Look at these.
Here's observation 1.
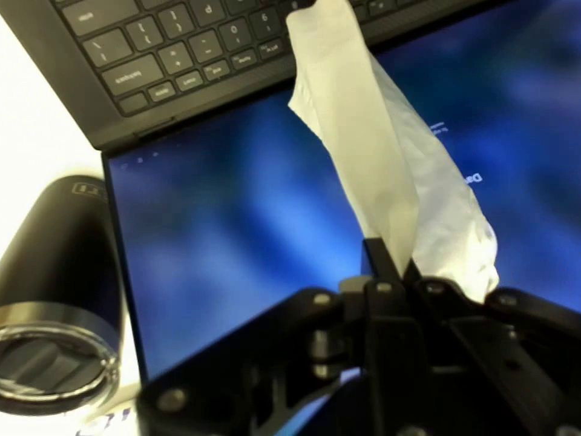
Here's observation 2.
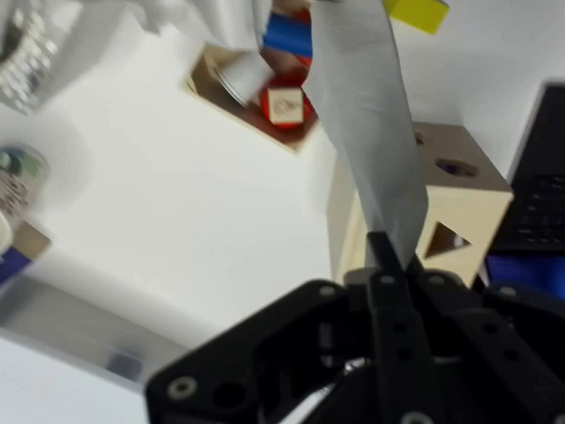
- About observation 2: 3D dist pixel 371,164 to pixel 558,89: 39 cm.
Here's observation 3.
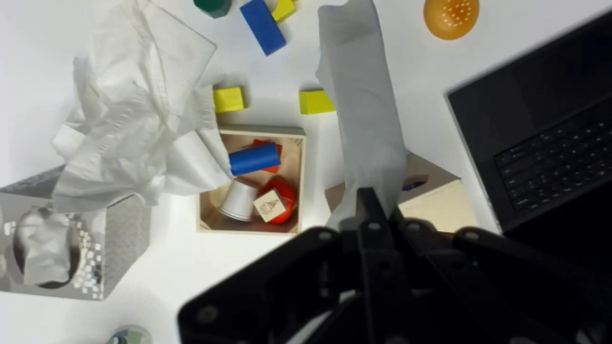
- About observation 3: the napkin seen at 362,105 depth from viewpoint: 17 cm.
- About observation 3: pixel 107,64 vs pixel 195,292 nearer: Pixel 107,64.
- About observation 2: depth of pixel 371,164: 17 cm.
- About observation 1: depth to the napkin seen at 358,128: 17 cm.
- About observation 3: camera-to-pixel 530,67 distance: 47 cm.
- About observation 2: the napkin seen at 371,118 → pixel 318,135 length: 32 cm.
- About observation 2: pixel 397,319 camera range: 10 cm.
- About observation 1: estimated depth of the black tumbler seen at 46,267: 22 cm.
